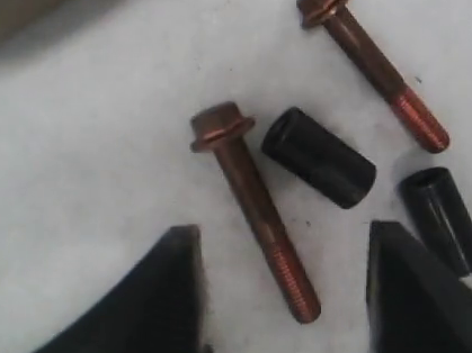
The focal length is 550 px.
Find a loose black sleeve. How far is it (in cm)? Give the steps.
Location: (320, 159)
Edges: (273, 125), (367, 193)
Span in the image = √((367 − 273)² + (193 − 125)²) = 116 px
Physical span ≈ 3.7 cm
Distance from the camera = focal length × physical span / span in the image = 550 × 3.7 / 116 = 17.5 cm
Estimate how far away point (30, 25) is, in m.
0.16
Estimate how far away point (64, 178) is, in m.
0.16
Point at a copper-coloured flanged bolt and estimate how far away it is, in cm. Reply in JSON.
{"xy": [254, 207], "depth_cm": 16.9}
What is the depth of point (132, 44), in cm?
16.6
